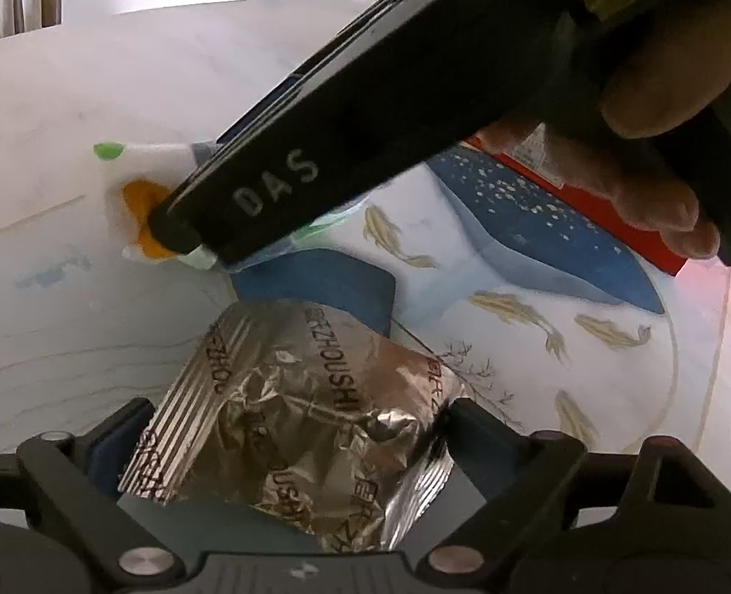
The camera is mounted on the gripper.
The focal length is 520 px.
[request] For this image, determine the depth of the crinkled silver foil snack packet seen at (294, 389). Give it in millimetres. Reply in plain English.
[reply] Estimated at 118mm.
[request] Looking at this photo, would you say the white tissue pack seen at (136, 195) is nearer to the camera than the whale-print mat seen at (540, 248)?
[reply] yes
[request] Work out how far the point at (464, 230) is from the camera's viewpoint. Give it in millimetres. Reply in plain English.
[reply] Looks like 277mm.
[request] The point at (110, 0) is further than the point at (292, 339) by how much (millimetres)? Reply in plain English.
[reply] Depth difference is 827mm.
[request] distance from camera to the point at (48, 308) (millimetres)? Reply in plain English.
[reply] 175mm from the camera.
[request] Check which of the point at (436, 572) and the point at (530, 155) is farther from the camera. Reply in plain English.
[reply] It's the point at (530, 155).
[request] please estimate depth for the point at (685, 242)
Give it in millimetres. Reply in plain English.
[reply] Roughly 129mm.
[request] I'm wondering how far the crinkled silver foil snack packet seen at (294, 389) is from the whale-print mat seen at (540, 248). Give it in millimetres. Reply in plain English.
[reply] My estimate is 205mm.
